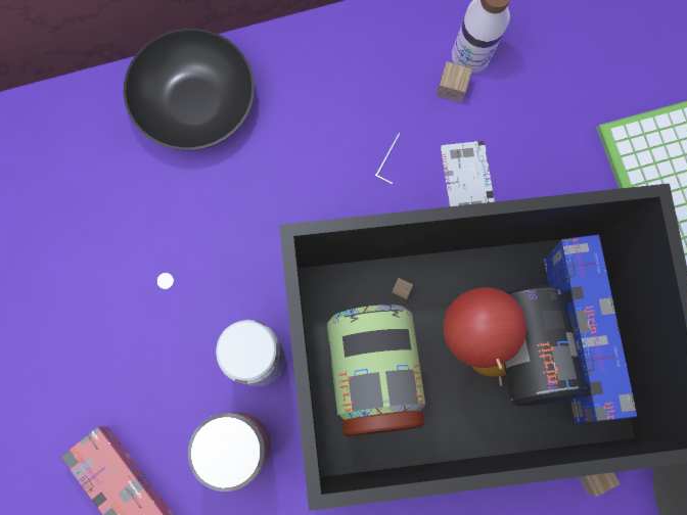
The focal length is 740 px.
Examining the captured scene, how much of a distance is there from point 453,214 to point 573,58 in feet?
1.158

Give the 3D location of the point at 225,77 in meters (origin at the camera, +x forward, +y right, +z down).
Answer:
(0.903, -0.143, -0.219)

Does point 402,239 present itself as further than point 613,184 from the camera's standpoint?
No

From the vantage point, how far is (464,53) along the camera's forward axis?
0.884 m

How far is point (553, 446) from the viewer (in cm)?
83.4

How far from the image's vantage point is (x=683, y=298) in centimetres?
70.1

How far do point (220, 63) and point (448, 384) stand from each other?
467mm

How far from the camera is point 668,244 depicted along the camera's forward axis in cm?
71.4

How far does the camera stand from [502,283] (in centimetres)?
86.9

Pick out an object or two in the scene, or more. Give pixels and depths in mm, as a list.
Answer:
- card [467, 174]: 896 mm
- box [592, 329]: 736 mm
- cube [454, 82]: 885 mm

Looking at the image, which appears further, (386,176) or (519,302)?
(386,176)

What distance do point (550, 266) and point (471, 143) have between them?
0.609ft

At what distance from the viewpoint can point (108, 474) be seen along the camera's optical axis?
78.0cm

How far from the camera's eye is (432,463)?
0.823 meters

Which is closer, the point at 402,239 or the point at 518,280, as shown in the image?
the point at 402,239

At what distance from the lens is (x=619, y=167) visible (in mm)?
890

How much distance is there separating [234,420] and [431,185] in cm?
36.5

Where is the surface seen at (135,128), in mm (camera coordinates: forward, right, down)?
(895, -250, -156)
